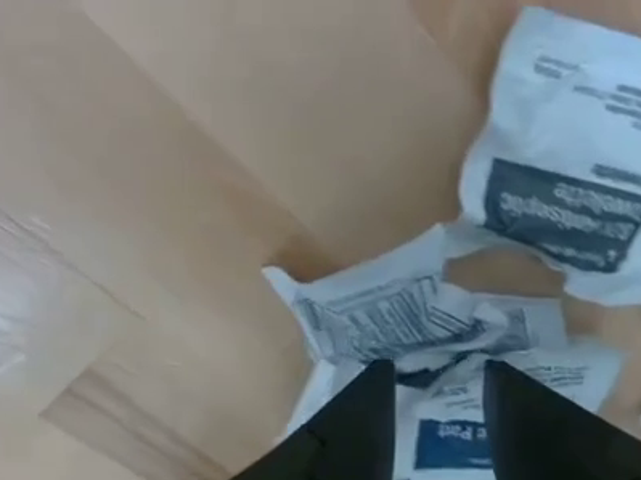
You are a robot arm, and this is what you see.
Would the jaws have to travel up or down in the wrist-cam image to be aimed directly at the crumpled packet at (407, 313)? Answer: up
